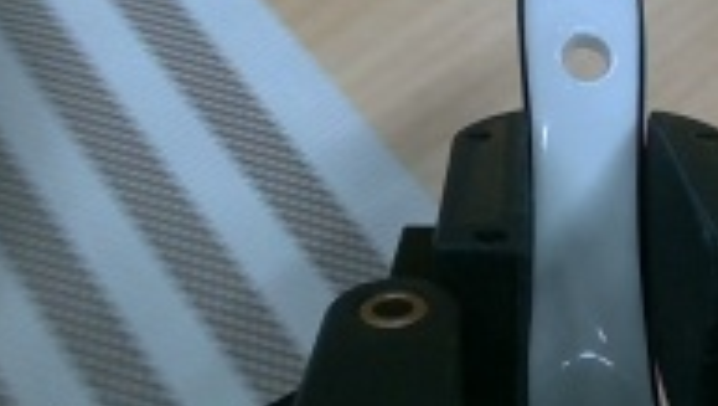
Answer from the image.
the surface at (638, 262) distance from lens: 9.2 centimetres.
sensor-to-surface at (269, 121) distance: 17.8 centimetres.
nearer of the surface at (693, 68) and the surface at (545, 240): The surface at (545, 240).
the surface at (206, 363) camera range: 16.2 centimetres.
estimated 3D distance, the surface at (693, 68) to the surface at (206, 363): 11.9 centimetres.
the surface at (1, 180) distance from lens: 18.1 centimetres.
